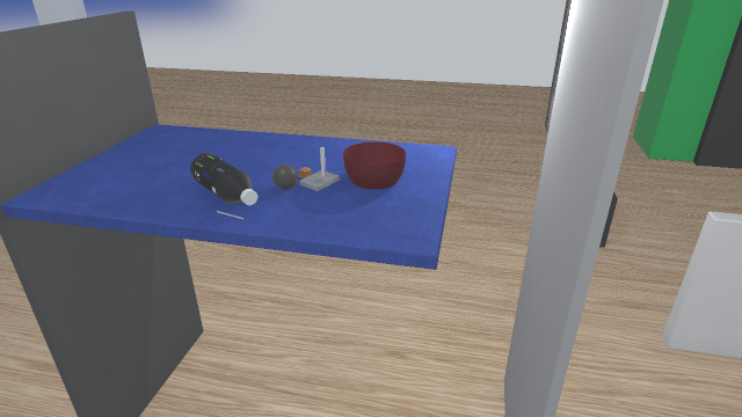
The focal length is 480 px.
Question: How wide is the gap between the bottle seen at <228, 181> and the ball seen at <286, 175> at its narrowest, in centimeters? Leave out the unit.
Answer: 5.1

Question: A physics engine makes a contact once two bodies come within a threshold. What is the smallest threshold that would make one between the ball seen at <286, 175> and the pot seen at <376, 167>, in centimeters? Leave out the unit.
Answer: 10.3

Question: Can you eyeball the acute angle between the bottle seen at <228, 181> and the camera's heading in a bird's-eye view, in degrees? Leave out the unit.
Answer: 42

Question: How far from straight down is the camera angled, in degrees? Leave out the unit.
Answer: 62

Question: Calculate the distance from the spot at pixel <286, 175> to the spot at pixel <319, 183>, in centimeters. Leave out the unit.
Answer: 7.6

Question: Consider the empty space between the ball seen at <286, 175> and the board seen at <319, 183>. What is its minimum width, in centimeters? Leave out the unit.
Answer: 1.0

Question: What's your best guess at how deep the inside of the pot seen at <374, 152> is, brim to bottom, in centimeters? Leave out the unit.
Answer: 5.7

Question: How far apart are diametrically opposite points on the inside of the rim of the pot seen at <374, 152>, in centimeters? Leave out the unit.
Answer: 13.5

